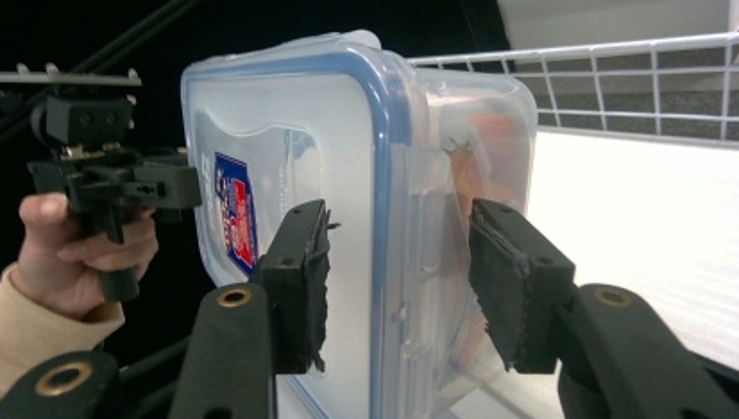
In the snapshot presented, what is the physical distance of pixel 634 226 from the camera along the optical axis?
0.36 metres

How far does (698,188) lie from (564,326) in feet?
1.30

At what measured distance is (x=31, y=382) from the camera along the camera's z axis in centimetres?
5.7

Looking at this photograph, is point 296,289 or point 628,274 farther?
point 628,274

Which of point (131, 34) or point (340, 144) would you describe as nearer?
point (340, 144)

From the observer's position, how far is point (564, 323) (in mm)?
67

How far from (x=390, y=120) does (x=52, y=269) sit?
332mm

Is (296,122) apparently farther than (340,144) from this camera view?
Yes

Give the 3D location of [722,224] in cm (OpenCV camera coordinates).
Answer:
(29.8, 1.3, 33.0)

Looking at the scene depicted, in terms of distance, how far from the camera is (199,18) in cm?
100.3

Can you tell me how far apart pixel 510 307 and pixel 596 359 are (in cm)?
2.0

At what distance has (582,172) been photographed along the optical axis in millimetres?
432

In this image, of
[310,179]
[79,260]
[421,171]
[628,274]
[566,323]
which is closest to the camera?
[566,323]

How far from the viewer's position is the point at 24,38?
0.88 meters

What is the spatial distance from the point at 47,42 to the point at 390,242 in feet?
3.88

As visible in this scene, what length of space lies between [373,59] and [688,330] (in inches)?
13.37

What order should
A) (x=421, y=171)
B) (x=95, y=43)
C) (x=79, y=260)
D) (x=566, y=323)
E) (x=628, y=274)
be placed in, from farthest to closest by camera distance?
(x=95, y=43) → (x=628, y=274) → (x=79, y=260) → (x=421, y=171) → (x=566, y=323)

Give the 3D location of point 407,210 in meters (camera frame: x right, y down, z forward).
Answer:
(0.008, 0.000, 0.088)

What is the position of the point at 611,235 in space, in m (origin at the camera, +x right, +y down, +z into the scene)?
(0.229, 0.025, 0.369)

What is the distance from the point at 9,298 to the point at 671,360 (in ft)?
1.40

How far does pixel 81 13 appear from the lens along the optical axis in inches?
35.57

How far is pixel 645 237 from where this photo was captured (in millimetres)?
353

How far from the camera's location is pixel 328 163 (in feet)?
0.36
